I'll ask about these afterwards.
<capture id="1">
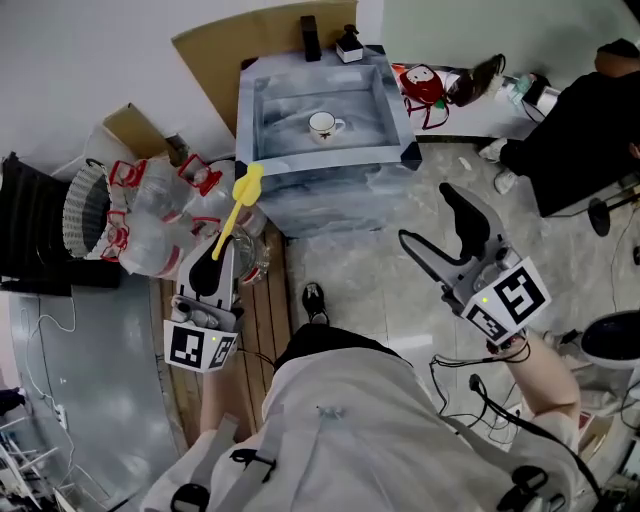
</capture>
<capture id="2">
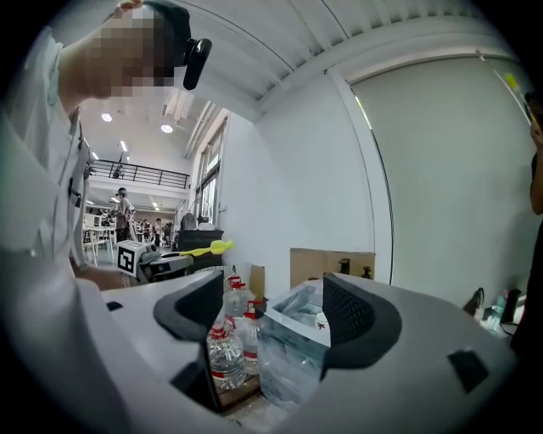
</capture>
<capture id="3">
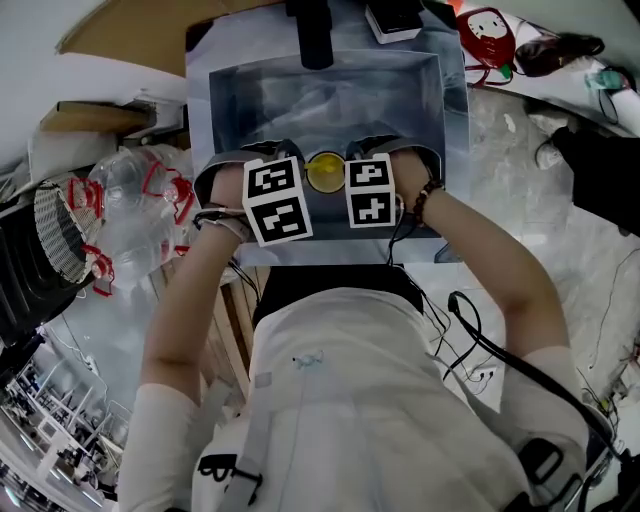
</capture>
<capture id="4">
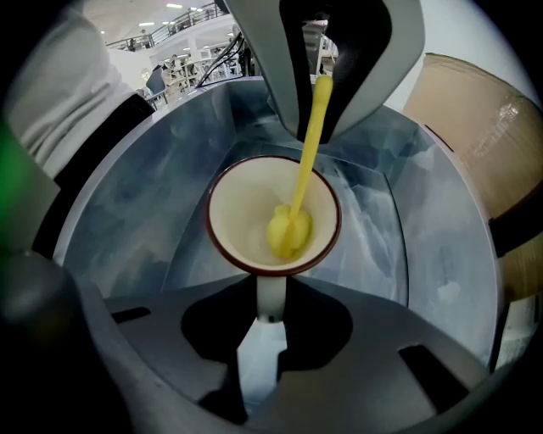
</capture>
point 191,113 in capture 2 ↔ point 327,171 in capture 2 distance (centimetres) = 575.3
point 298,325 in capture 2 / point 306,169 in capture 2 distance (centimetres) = 103.1
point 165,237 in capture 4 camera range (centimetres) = 12.3
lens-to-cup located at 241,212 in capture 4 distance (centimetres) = 10.6
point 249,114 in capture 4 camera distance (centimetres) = 19.7
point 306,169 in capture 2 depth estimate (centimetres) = 102.1
